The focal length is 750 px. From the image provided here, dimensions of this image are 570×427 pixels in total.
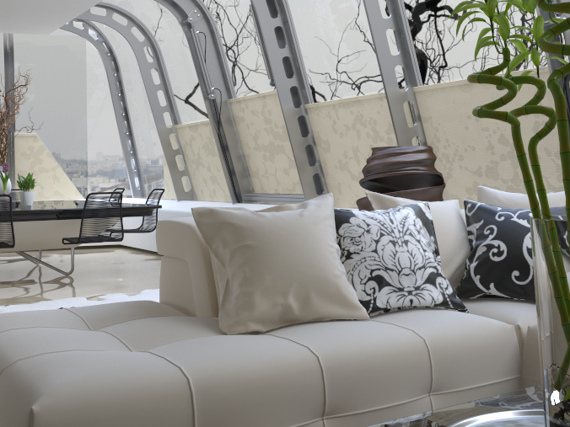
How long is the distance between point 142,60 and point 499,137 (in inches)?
220

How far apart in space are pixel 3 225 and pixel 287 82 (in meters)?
3.03

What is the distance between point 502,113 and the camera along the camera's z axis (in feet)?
5.20

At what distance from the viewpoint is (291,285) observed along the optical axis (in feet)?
9.13

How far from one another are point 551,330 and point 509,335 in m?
1.36

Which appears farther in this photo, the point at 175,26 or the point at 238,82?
the point at 175,26

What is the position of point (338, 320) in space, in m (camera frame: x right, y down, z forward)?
(0.21, 0.41, 2.93)

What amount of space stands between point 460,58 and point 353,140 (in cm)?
153

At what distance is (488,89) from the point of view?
210 inches

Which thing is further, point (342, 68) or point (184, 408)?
point (342, 68)

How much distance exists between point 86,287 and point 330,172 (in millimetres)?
2590

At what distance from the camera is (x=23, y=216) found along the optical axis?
6.91 meters

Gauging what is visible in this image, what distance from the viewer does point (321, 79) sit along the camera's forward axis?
23.0ft

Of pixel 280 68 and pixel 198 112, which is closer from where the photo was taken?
pixel 280 68

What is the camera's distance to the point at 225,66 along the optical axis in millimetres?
8371

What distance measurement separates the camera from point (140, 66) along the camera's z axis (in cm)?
958

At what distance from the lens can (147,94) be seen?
966 cm

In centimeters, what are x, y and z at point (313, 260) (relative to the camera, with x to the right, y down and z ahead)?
(11, 18, 284)

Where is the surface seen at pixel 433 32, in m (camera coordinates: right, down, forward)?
(1.14, -1.38, 5.66)

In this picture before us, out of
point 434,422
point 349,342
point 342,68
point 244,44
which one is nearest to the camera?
point 434,422

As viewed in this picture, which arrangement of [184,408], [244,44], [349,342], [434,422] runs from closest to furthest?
1. [434,422]
2. [184,408]
3. [349,342]
4. [244,44]

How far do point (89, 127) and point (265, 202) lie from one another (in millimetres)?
4118

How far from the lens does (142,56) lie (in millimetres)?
9597
